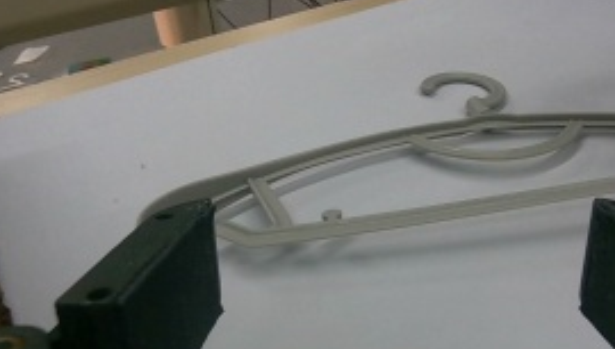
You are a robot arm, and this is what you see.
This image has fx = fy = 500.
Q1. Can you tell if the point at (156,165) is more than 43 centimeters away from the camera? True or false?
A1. False.

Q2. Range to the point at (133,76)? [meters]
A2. ~0.485 meters.

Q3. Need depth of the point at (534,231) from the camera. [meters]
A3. ~0.251 meters.

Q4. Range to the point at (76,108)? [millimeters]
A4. ~409 millimeters.

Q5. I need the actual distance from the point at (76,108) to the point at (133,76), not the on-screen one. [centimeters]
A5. ~8.8 centimeters.

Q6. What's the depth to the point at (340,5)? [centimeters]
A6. ~62.2 centimeters.

